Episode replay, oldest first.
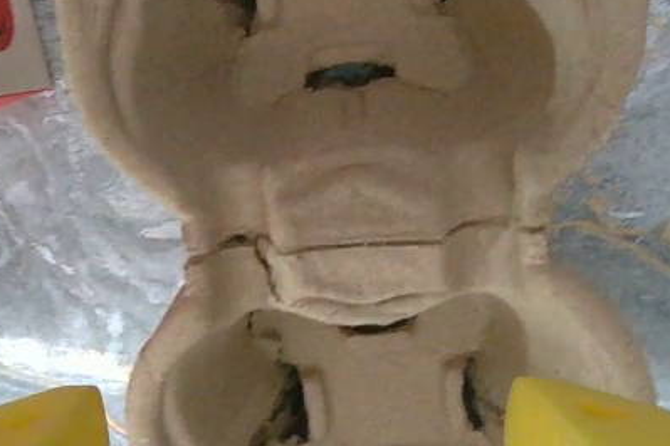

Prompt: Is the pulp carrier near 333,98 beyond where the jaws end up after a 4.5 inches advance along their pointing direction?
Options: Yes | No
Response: No

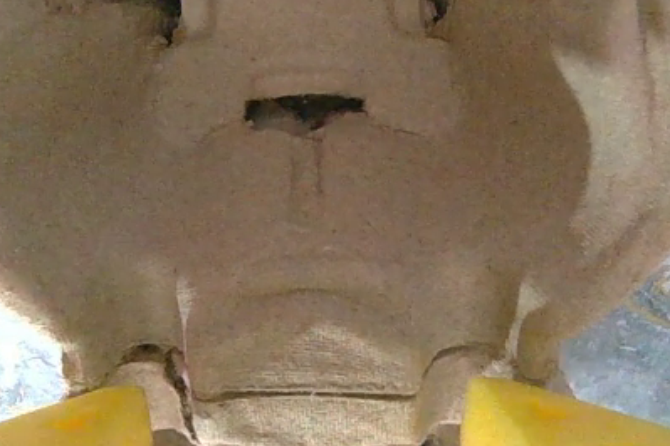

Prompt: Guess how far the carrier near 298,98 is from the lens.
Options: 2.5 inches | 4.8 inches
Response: 4.8 inches

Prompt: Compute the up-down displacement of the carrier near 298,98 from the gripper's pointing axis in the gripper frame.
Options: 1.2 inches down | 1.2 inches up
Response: 1.2 inches up

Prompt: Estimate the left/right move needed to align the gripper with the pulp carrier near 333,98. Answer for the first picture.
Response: 0.3 inches right

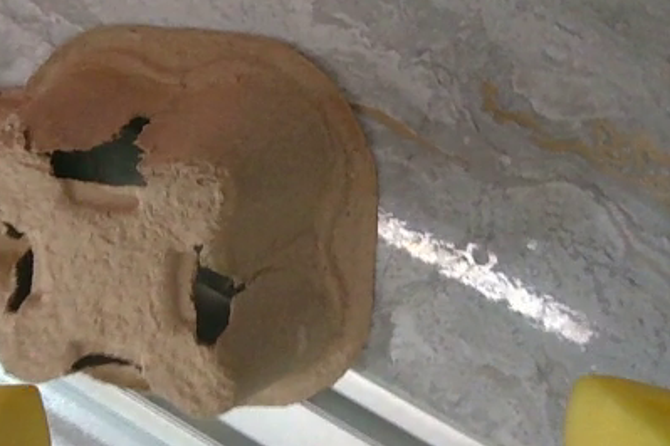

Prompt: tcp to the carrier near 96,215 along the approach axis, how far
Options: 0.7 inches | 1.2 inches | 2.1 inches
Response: 2.1 inches

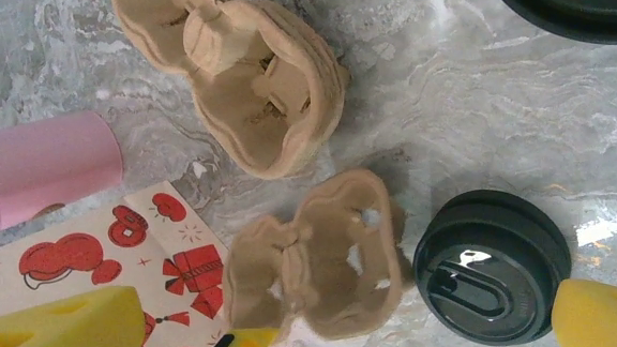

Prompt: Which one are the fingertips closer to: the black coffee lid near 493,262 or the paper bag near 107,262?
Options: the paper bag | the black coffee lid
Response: the black coffee lid

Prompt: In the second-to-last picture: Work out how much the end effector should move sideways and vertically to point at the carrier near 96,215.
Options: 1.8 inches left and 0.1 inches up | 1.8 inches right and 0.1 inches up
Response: 1.8 inches left and 0.1 inches up

